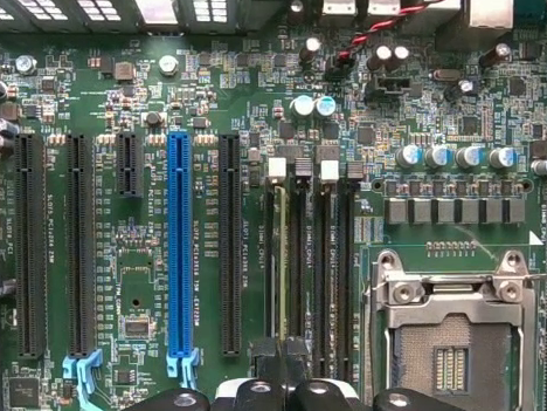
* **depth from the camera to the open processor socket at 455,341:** 203 millimetres
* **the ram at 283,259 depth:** 193 millimetres
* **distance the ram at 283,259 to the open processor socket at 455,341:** 84 millimetres
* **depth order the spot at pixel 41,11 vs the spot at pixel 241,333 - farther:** the spot at pixel 241,333
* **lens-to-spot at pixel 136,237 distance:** 193 millimetres
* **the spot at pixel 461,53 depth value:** 204 millimetres
